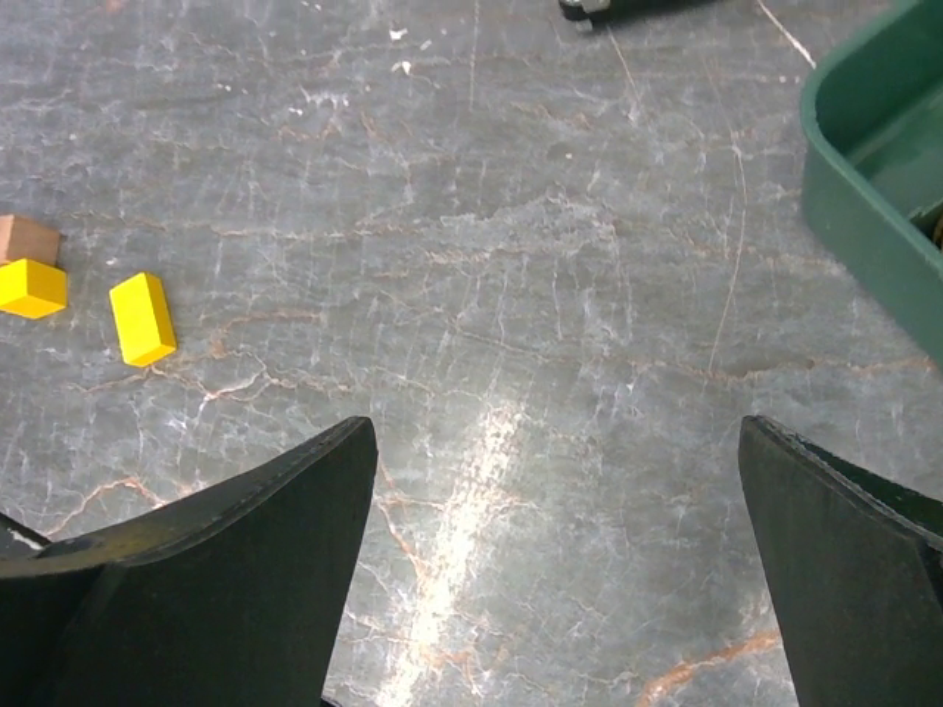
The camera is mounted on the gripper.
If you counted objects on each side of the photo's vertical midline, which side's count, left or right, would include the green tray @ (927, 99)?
right
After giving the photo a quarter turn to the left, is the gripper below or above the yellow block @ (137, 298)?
above
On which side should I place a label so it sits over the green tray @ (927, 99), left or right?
right
